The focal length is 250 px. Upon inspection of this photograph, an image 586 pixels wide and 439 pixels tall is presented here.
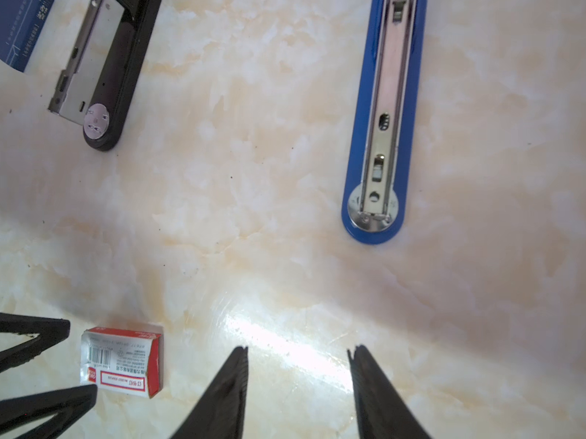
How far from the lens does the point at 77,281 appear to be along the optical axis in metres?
0.22

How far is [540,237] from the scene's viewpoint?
12.7 cm

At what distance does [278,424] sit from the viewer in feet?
0.54

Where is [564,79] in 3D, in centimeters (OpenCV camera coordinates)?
(14.4, -7.0, 12.7)

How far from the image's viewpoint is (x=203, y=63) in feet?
0.64

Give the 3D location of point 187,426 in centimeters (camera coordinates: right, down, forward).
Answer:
(-2.6, 4.8, 6.1)

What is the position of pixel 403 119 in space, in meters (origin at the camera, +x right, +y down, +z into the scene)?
(0.066, -0.056, 0.145)

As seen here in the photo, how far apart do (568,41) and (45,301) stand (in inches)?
16.59

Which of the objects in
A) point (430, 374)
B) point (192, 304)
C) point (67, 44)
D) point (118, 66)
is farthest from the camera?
point (67, 44)

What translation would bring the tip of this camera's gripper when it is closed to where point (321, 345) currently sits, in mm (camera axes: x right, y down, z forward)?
(17, 25, 64)

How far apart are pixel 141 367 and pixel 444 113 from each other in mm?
260

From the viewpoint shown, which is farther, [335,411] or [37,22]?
[37,22]

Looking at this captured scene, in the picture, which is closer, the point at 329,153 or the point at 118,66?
the point at 329,153

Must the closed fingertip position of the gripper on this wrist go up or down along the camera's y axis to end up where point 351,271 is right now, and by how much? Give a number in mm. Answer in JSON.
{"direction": "up", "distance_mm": 20}

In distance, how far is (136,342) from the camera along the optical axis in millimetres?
187

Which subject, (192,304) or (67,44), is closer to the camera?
(192,304)

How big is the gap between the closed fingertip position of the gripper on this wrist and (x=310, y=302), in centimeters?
6.8

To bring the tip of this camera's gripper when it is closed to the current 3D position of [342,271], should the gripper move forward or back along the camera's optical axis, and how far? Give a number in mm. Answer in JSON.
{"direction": "forward", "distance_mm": 62}

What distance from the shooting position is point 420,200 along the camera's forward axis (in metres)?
0.14

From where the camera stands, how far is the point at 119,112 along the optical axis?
21.1 cm

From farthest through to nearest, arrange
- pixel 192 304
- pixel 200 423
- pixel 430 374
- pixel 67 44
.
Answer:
pixel 67 44
pixel 192 304
pixel 430 374
pixel 200 423

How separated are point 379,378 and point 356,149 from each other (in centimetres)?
11.7

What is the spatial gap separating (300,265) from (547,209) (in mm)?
139

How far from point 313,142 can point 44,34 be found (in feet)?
0.99

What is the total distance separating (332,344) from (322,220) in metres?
0.07

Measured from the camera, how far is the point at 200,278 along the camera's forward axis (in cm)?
18.6

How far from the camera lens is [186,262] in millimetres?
190
